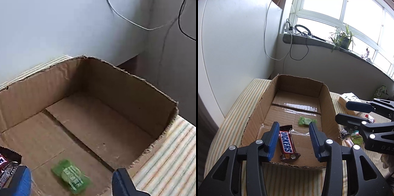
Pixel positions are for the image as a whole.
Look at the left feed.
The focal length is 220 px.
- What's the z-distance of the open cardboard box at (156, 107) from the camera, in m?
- About 0.254 meters from the camera.
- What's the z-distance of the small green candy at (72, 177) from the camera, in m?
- About 0.231 meters from the camera.
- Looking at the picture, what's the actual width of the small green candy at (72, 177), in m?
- Maybe 0.024 meters.
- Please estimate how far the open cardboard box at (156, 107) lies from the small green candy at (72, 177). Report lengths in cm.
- ~13.3 centimeters
